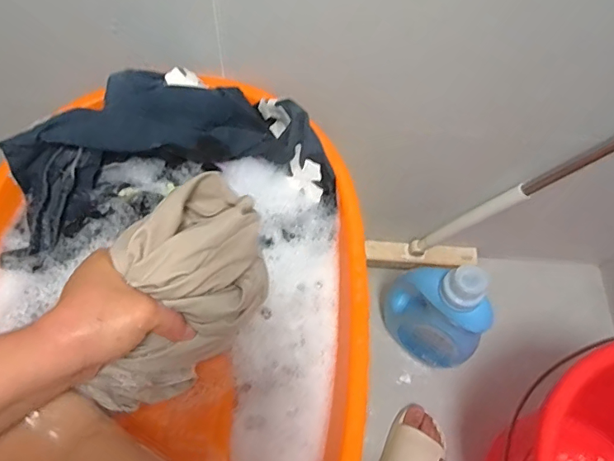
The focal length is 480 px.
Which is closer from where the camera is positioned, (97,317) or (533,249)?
(97,317)

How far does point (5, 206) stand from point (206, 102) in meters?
0.249

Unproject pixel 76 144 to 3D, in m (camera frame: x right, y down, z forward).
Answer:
(-0.246, -0.091, 0.517)

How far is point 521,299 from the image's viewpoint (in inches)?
45.17

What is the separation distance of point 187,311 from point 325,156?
26.9 centimetres

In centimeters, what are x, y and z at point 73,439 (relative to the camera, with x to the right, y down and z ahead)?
(-16.3, 14.6, 33.9)

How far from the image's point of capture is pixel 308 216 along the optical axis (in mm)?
568

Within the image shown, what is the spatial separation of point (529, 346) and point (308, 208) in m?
0.827

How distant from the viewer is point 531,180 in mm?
754

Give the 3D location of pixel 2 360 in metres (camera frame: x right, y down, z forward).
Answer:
(-0.183, 0.078, 0.291)

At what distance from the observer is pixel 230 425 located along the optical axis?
17.95 inches

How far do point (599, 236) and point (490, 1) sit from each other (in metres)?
0.731

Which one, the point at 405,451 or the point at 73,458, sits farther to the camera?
the point at 405,451

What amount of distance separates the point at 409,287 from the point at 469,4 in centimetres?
44.2

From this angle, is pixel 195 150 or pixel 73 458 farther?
pixel 195 150

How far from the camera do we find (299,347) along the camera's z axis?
50.6cm

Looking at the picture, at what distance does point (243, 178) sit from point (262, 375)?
23.0 centimetres

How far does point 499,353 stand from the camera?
116.6 centimetres

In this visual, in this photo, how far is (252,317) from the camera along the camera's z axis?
20.66 inches

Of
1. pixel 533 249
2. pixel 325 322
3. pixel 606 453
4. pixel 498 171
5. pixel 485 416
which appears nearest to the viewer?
pixel 325 322

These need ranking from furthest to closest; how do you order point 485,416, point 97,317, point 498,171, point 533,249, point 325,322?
point 533,249
point 485,416
point 498,171
point 325,322
point 97,317

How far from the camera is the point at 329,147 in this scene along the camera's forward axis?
56.2 centimetres

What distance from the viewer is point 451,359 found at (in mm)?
848
